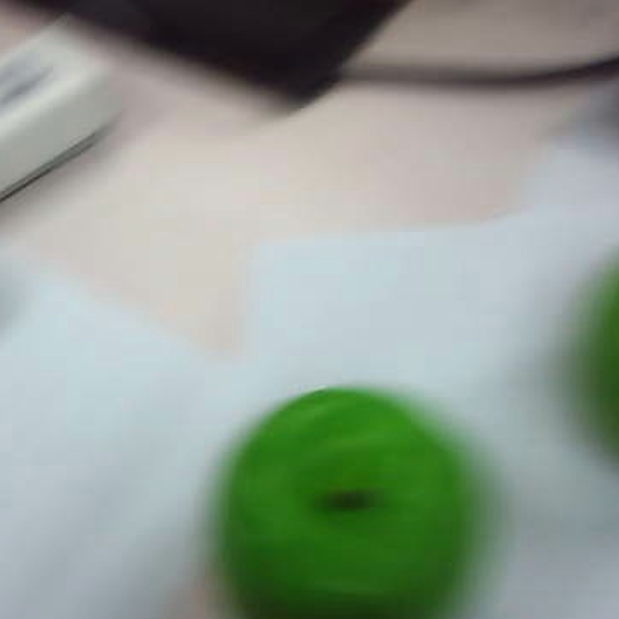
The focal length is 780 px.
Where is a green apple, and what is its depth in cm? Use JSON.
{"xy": [348, 497], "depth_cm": 20.1}
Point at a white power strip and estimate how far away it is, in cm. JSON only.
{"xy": [38, 105], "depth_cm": 36.9}
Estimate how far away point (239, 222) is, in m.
0.353
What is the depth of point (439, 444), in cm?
20.7
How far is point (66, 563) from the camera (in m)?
0.282
